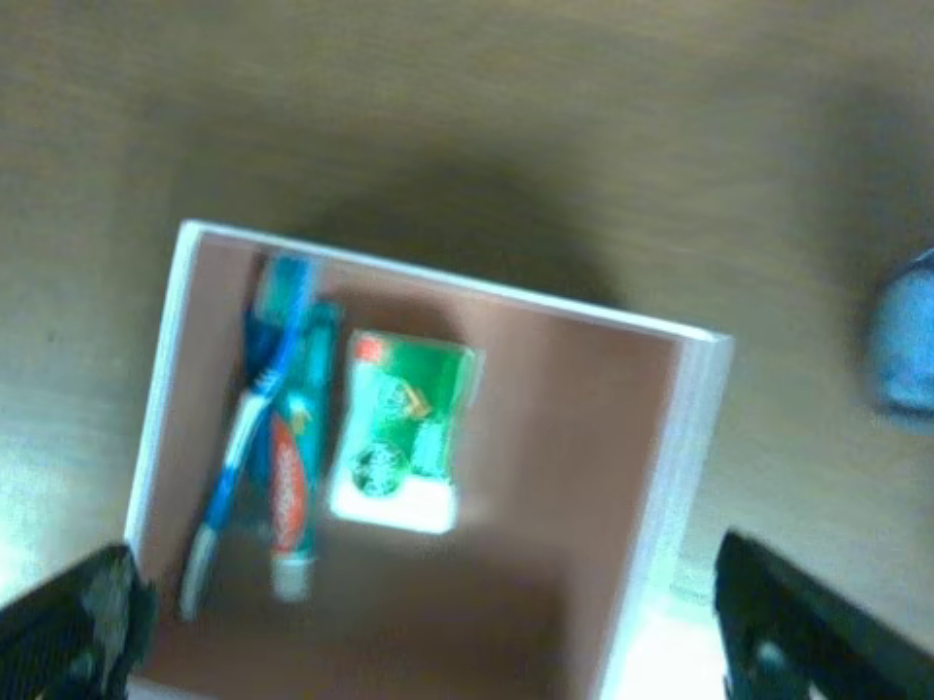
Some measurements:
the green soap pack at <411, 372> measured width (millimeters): 50
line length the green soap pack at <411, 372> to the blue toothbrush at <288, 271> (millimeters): 76
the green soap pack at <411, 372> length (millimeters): 88
